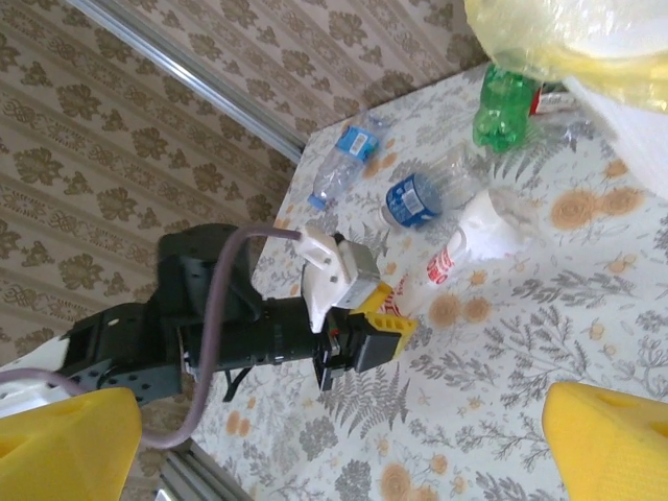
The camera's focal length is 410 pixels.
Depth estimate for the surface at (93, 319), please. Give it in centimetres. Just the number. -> 33.4
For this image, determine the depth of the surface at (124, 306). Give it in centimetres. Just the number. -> 34.2
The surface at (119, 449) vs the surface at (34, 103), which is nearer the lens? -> surface at (119, 449)
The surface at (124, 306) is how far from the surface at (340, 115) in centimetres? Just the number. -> 65.8
